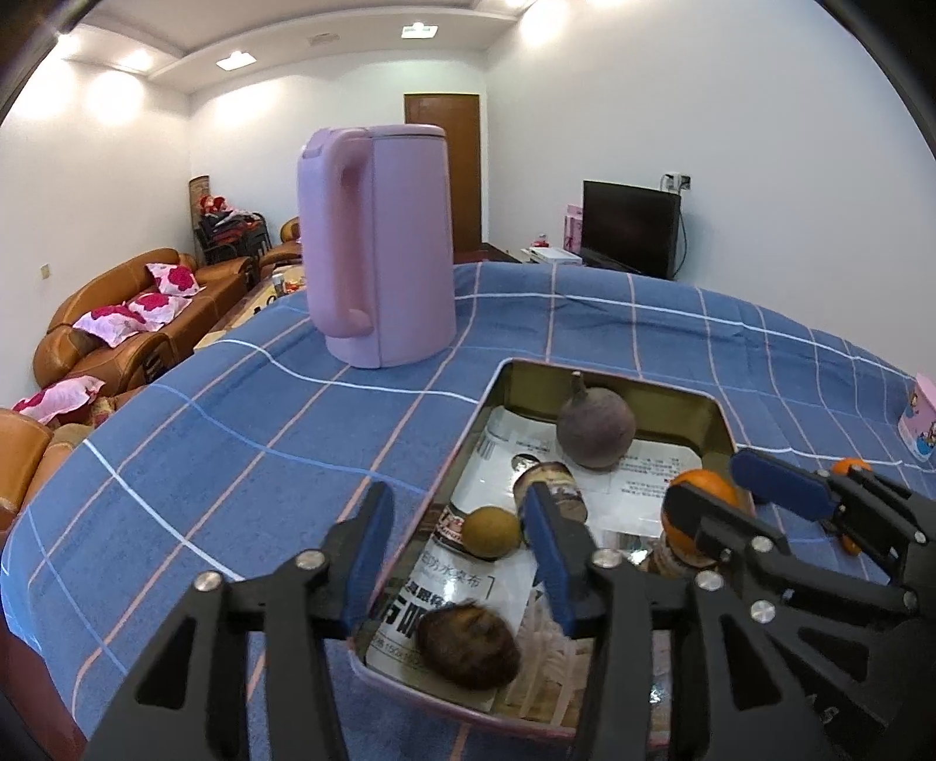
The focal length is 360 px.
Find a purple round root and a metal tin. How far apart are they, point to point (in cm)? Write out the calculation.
Purple round root: at (595, 429), depth ≈ 18.7 cm
Metal tin: at (717, 419), depth ≈ 18.0 cm
Offset across the image ≈ 8.6 cm
Depth offset = 18.7 − 18.0 = 0.7 cm
Total distance = √(offset across the image² + depth offset²) = √(8.6² + 0.7²) = 8.6 cm
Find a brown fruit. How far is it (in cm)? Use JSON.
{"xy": [468, 644], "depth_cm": 10.6}
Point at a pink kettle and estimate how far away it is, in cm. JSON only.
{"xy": [381, 246], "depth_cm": 26.1}
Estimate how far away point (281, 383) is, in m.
0.290
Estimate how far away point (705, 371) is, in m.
0.299
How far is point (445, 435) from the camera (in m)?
0.236
